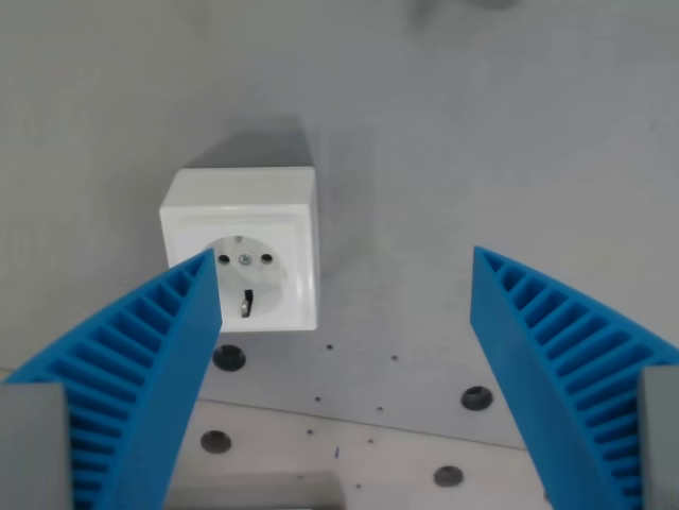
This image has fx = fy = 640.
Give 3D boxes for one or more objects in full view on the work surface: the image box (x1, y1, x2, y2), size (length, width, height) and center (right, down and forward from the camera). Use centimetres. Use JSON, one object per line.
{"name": "white power socket", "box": [160, 167, 319, 332], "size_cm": [6.4, 6.2, 4.8], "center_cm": [-4.0, -0.4, 29.3]}

